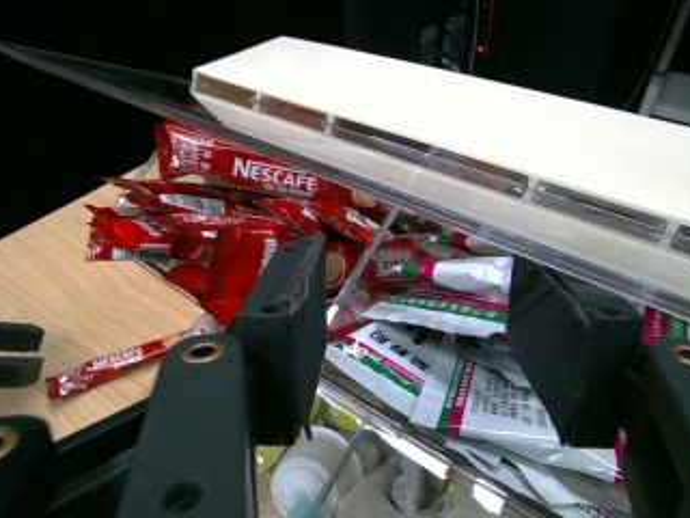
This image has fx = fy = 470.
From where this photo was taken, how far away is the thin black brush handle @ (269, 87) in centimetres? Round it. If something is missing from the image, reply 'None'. None
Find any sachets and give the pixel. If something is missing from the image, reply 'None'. (443, 374)
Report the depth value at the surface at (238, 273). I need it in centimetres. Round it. Depth: 18 cm.
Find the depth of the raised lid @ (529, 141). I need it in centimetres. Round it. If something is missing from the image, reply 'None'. 17 cm or so.
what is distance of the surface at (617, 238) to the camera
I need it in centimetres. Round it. About 14 cm from the camera.
